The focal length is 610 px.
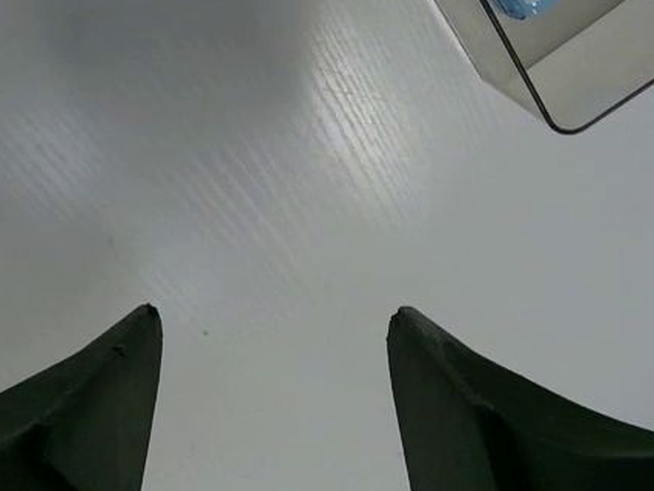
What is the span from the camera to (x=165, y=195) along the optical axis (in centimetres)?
25.3

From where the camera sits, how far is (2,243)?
0.253 meters

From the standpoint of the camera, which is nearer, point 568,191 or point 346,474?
point 568,191

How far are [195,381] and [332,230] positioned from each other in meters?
0.106

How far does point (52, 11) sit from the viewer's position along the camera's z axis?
21.2cm

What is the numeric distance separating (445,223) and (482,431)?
20.2 centimetres

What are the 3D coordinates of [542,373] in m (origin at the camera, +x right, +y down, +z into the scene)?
(0.114, 0.068, 0.331)

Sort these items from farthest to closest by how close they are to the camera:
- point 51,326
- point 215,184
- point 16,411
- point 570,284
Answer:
point 570,284 > point 51,326 > point 215,184 > point 16,411

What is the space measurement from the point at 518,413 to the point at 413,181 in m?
0.190

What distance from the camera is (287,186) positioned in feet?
0.850

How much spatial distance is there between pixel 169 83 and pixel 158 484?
0.738 feet

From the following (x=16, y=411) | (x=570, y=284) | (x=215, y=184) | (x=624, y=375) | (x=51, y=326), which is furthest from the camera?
(x=624, y=375)

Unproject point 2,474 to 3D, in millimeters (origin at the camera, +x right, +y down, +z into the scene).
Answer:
(-34, 24, 62)

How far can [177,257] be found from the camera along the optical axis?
268 mm

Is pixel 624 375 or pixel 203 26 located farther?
pixel 624 375

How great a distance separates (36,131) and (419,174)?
16.0 centimetres

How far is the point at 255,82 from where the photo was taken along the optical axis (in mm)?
236

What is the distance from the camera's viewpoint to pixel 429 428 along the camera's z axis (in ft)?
0.365

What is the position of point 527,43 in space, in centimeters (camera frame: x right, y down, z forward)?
(7.9, -8.1, 24.3)

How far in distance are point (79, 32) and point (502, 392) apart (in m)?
0.200

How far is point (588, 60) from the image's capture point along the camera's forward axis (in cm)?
25.1

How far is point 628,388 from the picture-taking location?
345mm

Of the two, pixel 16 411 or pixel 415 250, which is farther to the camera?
pixel 415 250
